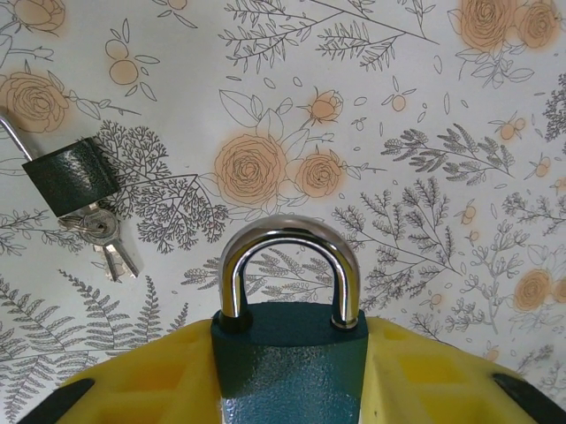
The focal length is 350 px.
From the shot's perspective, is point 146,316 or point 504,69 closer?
point 146,316

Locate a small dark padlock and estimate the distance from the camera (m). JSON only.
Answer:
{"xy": [70, 177], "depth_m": 0.158}

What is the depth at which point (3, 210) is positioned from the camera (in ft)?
0.542

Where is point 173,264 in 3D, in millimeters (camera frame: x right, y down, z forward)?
(-64, 30, 195)

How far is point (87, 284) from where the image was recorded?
18.5 centimetres

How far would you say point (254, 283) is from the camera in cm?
21.3

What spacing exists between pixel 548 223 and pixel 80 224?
1.074 feet

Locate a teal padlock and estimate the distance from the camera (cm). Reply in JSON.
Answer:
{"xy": [292, 354], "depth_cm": 7.5}

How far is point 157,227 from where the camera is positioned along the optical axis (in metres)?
0.188

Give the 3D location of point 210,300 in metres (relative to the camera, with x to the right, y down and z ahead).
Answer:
(-0.046, 0.053, 0.208)

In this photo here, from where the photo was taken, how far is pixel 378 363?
6.8cm

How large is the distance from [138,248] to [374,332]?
0.147 m

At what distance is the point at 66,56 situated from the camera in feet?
0.511

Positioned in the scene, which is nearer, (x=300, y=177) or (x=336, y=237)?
(x=336, y=237)

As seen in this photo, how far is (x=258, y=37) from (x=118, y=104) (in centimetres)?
7.8

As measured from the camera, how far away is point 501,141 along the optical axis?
0.236 metres

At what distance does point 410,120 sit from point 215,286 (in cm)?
15.7

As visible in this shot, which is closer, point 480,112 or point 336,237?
point 336,237

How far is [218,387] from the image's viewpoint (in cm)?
7.8
